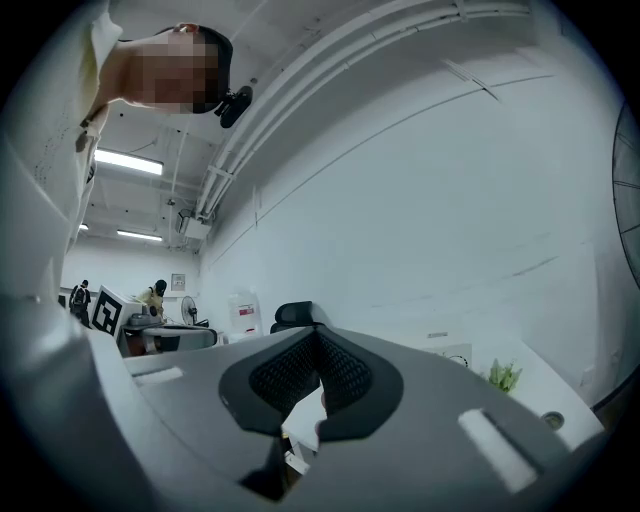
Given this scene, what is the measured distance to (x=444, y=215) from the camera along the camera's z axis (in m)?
0.609

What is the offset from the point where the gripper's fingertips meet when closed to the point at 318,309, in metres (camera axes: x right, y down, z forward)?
(0.000, 0.352, 0.924)

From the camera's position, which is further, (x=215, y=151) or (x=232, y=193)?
(x=232, y=193)

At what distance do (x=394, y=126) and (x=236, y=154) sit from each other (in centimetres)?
161.9

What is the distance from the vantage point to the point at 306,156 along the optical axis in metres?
1.352

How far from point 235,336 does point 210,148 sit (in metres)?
2.834

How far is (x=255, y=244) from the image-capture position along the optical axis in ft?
5.725

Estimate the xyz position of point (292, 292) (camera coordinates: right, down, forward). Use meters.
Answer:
(-0.225, 0.335, 1.225)

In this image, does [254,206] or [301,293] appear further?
[254,206]

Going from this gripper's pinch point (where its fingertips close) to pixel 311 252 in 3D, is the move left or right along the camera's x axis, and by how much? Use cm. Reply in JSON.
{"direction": "left", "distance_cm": 5.4}

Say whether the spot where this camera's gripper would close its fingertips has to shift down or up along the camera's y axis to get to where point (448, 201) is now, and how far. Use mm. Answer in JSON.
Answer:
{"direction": "up", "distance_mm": 307}

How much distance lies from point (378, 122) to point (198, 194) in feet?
10.258

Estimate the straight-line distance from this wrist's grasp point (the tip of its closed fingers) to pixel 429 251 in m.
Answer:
0.768

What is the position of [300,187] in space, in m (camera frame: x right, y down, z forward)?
(-0.177, -0.603, 1.332)

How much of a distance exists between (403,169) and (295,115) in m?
1.884

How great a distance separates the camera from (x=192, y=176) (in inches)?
87.21

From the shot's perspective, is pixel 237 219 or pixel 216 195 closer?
pixel 216 195

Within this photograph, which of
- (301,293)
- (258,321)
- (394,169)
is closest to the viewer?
(394,169)

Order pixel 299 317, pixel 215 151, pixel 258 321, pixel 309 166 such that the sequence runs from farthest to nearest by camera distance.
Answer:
pixel 215 151, pixel 258 321, pixel 309 166, pixel 299 317

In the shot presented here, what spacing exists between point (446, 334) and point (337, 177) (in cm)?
111.6

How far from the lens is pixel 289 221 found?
1.363 meters

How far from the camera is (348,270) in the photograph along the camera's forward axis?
0.923 metres

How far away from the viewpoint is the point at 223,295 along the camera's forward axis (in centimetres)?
235.8

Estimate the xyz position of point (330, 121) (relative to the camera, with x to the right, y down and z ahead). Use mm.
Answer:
(108, -1294, 1215)

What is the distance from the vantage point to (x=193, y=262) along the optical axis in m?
4.271

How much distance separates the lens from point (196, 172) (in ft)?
7.169

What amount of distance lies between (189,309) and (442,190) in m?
4.803
